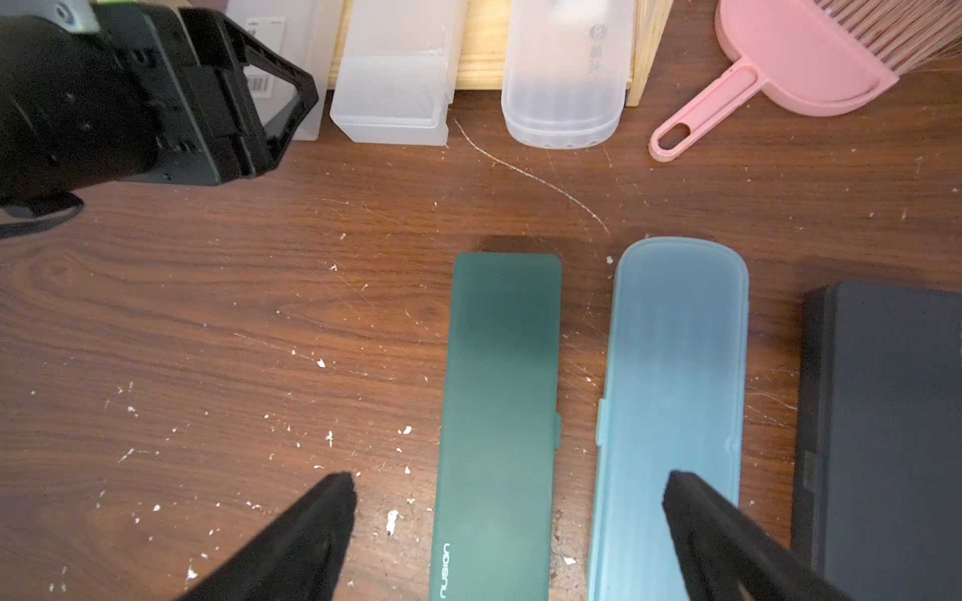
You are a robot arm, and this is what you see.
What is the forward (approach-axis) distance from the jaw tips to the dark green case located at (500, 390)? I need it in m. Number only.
0.104
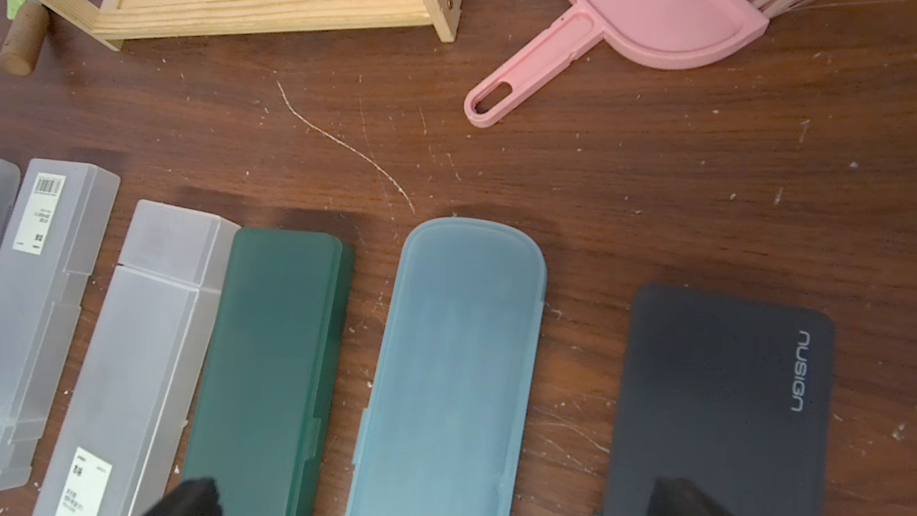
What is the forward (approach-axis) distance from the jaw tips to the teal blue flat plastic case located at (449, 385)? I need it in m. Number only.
0.110
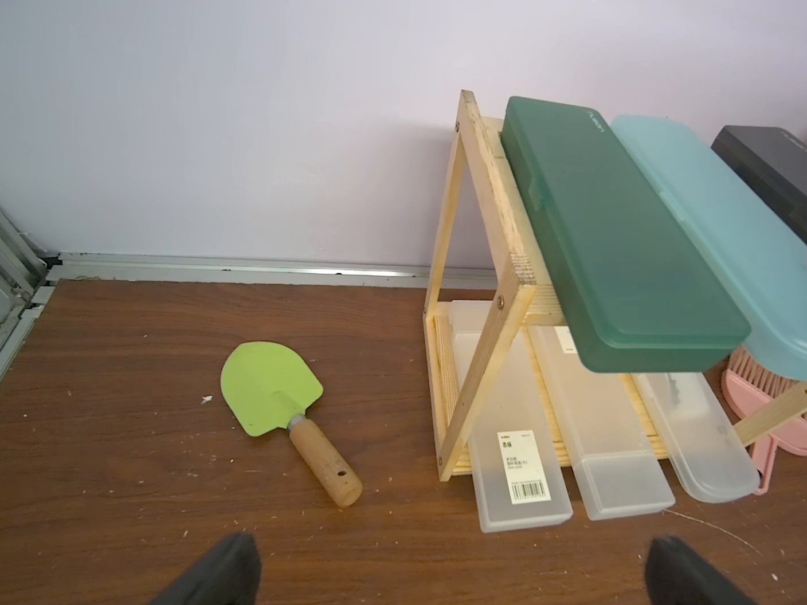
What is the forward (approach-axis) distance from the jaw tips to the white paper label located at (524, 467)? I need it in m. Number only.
0.163
